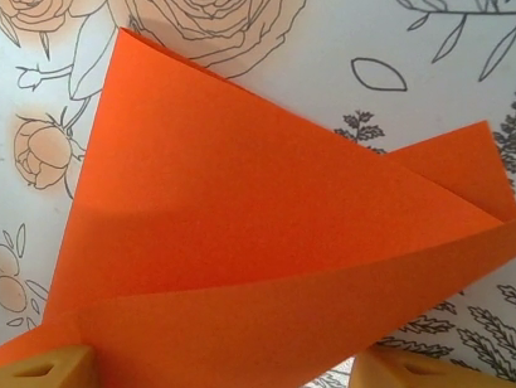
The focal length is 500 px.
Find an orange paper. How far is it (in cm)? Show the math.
Position in the image: (243, 248)
Endpoints: (114, 50), (312, 377)
Span in the image = √((312 - 114)² + (377 - 50)²) = 382 px
Real span ≈ 7.1 cm
Depth = focal length · real span / span in the image = 500 · 7.1 / 382 = 9.3 cm
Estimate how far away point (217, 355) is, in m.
0.08
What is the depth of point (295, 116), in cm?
8.5
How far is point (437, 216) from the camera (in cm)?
7.8
